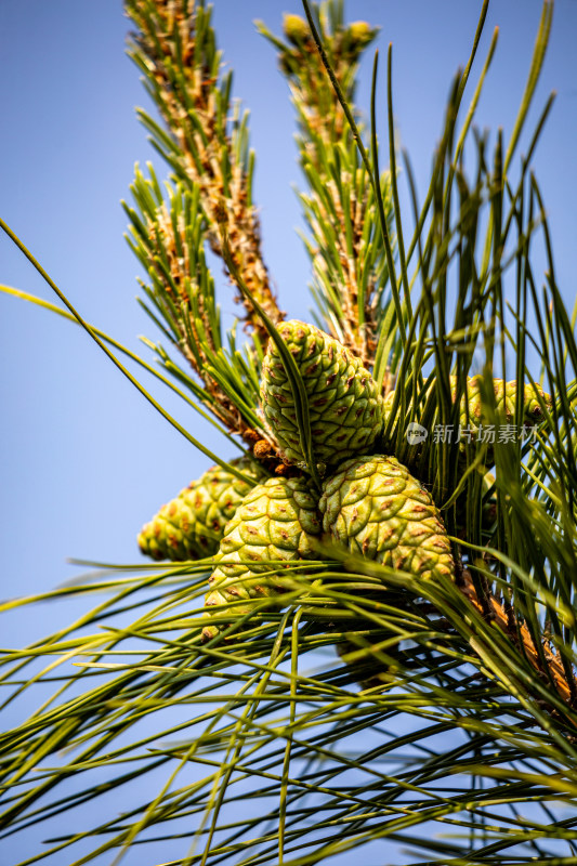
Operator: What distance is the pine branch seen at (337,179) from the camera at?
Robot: 34.9 cm
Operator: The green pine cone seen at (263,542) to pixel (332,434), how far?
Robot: 3.9 cm
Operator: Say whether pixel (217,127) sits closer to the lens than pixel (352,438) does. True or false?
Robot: false
